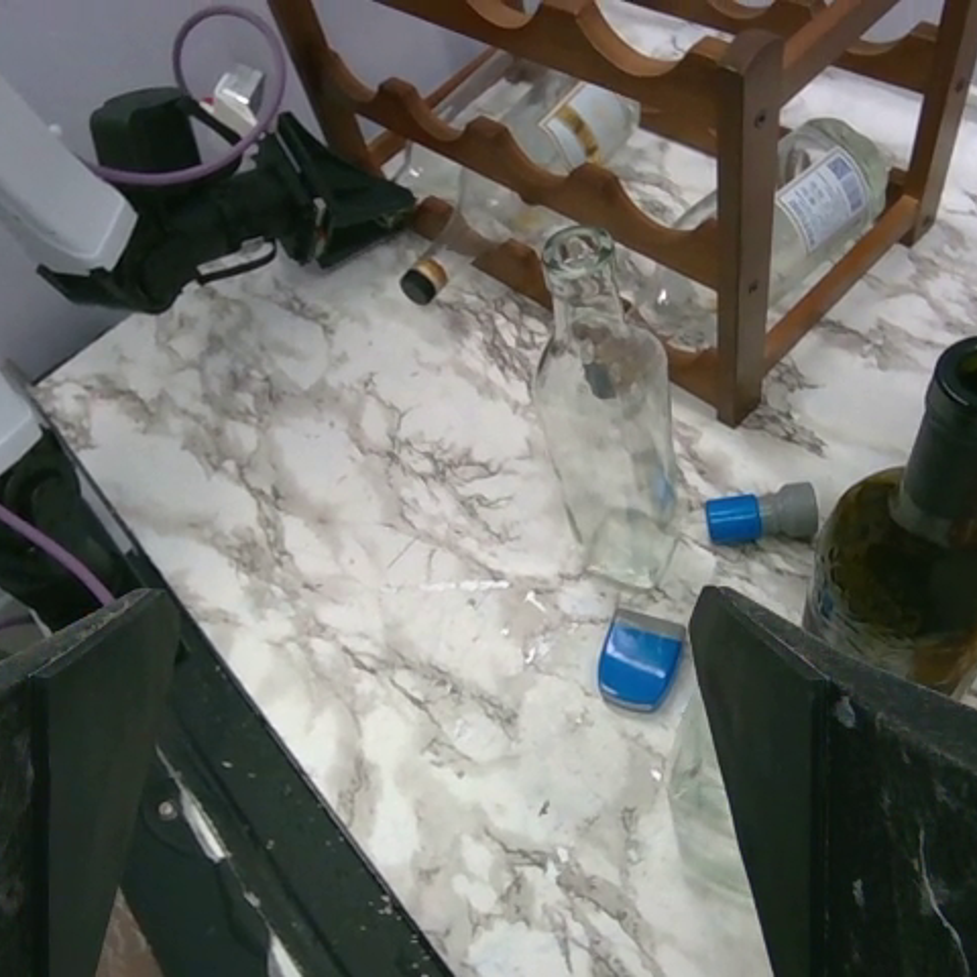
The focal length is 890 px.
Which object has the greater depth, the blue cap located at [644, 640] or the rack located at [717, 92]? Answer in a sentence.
In terms of distance to the camera, between the blue cap located at [644, 640] and the rack located at [717, 92] the larger belongs to the blue cap.
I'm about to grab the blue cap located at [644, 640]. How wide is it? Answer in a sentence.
Side to side, the width of the blue cap located at [644, 640] is about 4.2 cm.
